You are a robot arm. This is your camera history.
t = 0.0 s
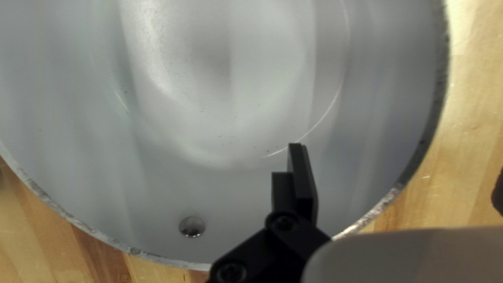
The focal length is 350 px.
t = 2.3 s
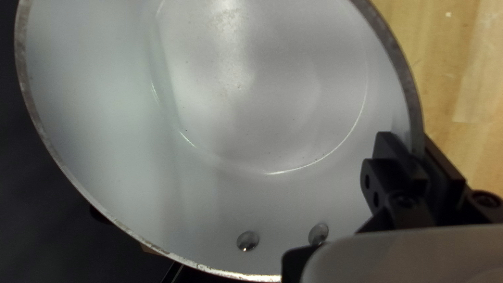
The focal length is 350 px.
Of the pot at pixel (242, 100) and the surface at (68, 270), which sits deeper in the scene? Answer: The surface at (68, 270).
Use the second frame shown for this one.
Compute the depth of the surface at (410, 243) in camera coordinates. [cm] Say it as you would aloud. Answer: Seven centimetres.
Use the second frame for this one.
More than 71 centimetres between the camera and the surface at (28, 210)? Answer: No.
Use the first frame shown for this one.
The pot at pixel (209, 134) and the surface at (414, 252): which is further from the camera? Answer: The pot at pixel (209, 134).
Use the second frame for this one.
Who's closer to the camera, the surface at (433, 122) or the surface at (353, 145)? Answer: The surface at (353, 145).
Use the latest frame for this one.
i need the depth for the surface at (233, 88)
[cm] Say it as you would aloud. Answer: Twenty centimetres.
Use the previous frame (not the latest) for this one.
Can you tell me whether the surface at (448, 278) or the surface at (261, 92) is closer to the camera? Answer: The surface at (448, 278).
